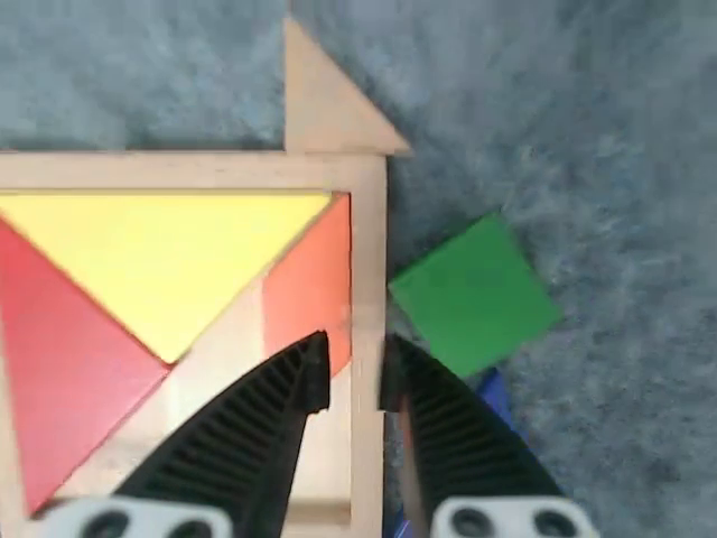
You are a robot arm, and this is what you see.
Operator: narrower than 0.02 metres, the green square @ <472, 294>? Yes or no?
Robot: No
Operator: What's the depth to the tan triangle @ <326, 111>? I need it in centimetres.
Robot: 14.2 centimetres
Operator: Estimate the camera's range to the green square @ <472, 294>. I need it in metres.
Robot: 0.143 metres
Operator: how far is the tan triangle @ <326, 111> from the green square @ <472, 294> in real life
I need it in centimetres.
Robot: 6.5 centimetres
